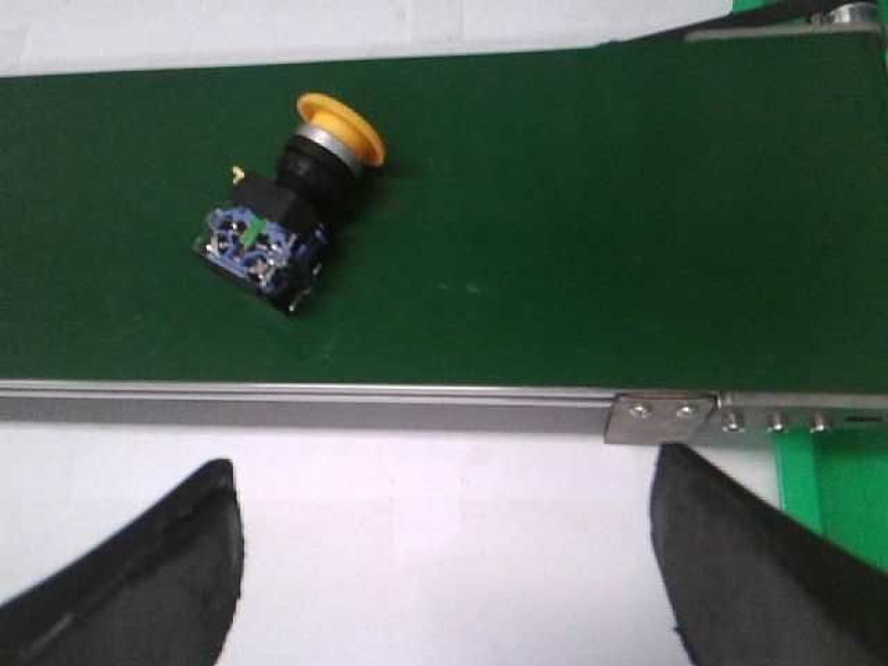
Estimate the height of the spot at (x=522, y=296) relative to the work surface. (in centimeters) 0.0 cm
